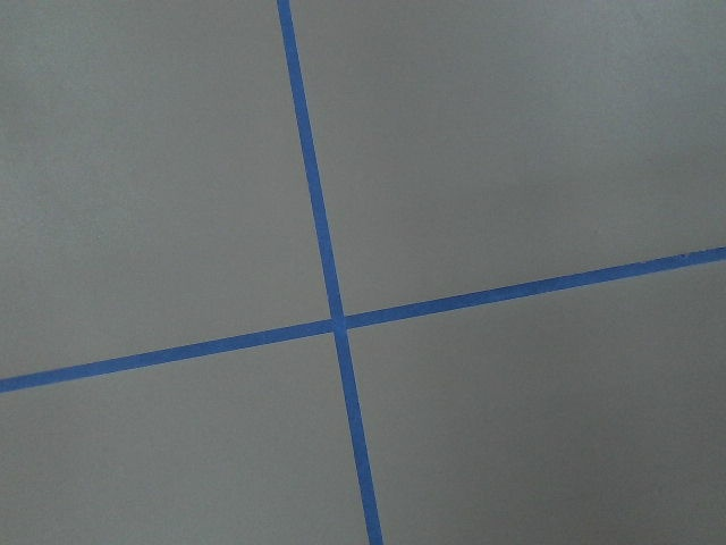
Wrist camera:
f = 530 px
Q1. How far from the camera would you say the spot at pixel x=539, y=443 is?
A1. 39 cm.

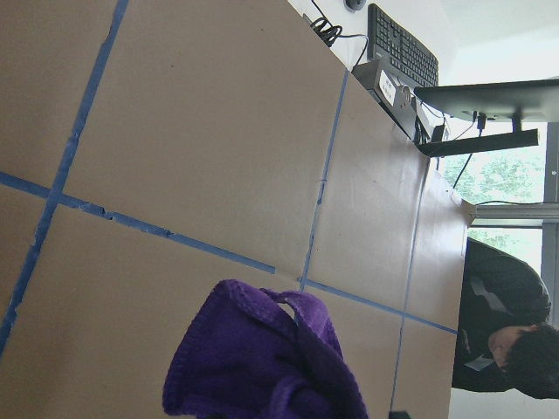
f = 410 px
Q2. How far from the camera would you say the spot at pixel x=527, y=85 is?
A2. 78 cm.

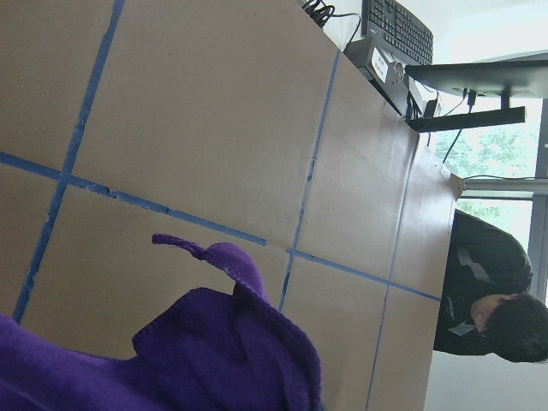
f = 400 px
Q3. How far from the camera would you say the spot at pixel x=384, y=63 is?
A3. 98 cm.

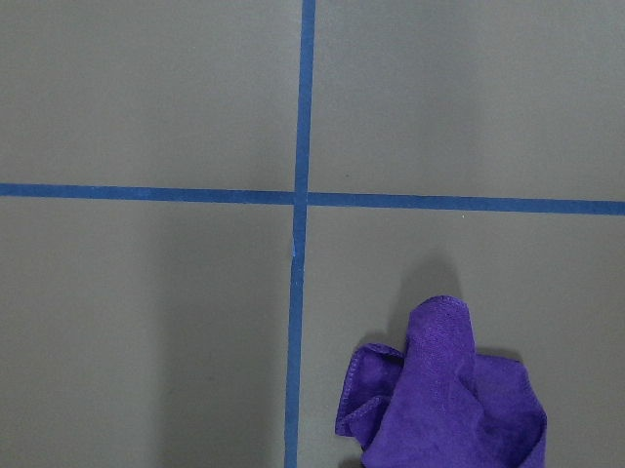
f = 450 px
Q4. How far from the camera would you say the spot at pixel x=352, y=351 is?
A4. 34 cm.

